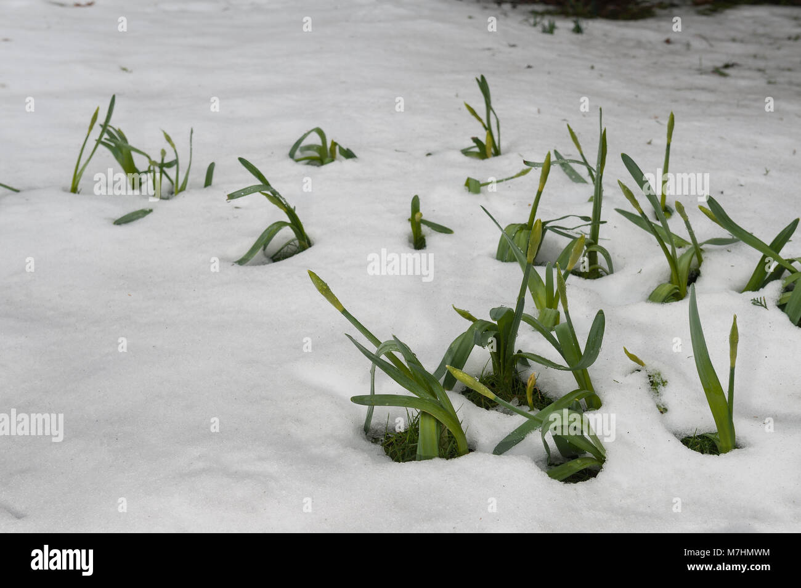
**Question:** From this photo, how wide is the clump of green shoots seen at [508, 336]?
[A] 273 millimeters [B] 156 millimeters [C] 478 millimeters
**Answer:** B

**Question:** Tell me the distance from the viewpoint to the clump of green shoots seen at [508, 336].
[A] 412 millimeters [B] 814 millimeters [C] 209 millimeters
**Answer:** B

